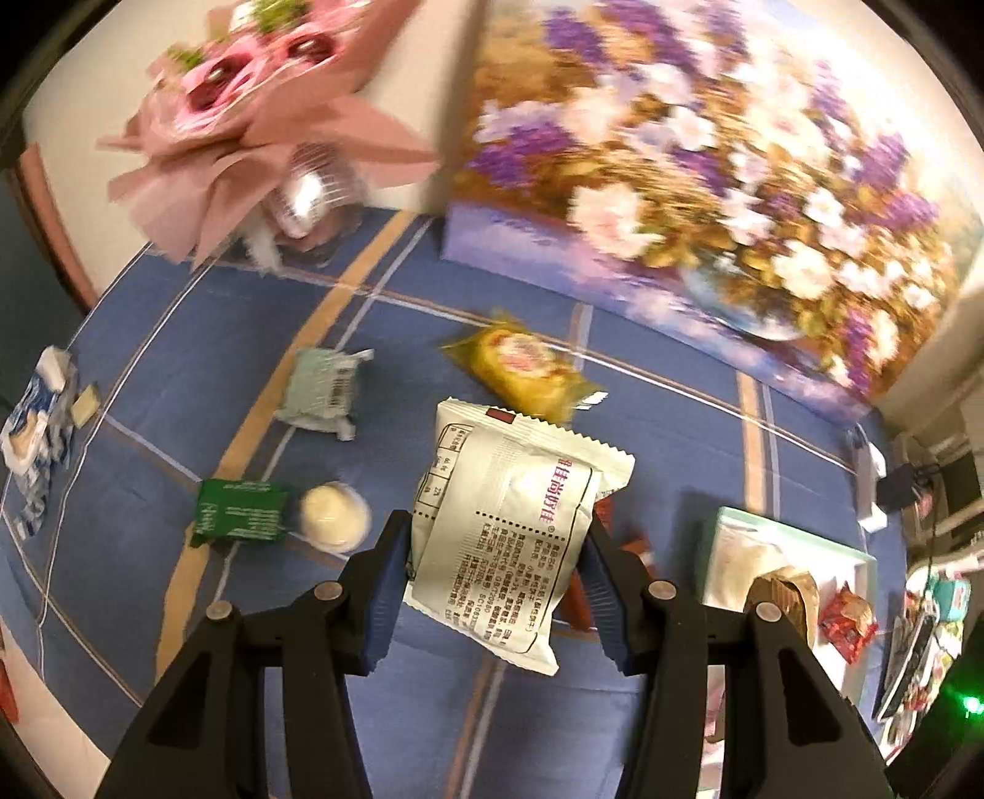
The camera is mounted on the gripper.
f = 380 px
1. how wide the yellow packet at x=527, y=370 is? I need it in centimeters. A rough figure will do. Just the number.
5
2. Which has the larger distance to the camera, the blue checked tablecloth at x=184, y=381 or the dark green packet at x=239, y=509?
blue checked tablecloth
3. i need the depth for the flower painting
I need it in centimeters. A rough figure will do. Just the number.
23
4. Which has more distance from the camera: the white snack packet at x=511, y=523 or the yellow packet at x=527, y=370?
yellow packet
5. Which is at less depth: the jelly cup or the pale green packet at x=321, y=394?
jelly cup
